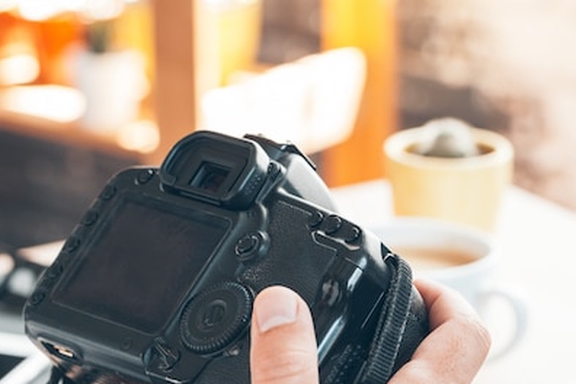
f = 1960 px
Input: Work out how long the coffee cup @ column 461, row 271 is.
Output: 104 mm
